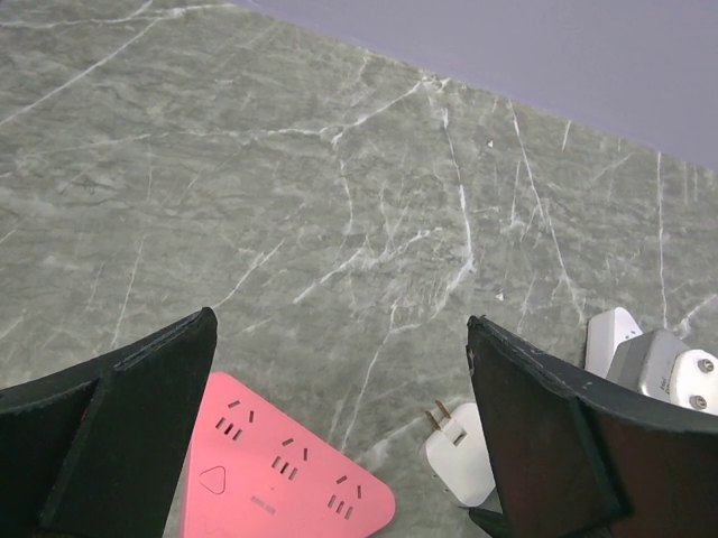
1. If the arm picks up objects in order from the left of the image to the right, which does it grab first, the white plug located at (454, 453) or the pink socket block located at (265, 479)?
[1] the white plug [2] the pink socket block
[2]
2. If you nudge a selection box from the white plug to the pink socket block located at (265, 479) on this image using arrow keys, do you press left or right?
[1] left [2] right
[1]
